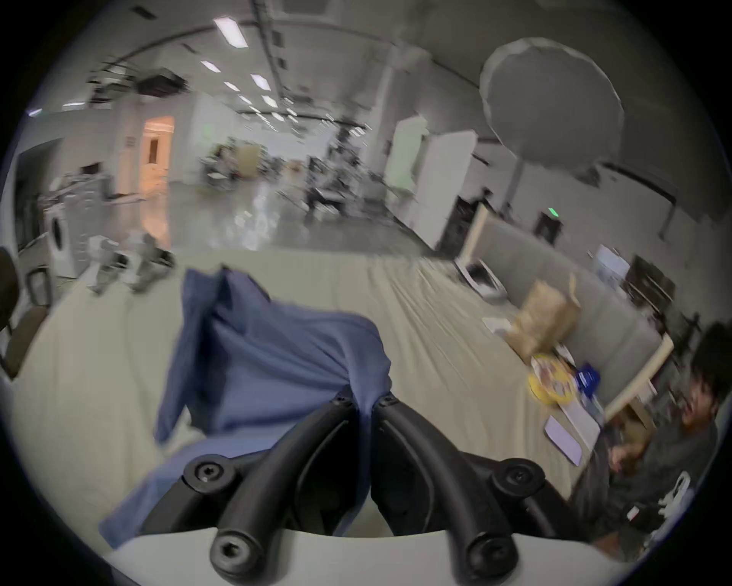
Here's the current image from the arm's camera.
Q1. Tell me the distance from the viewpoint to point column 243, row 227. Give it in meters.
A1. 2.44

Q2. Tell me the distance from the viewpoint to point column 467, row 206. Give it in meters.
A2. 3.53

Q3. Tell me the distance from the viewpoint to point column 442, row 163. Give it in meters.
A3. 2.69

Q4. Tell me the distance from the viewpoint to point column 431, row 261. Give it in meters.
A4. 1.14

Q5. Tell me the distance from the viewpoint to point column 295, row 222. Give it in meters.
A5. 2.90

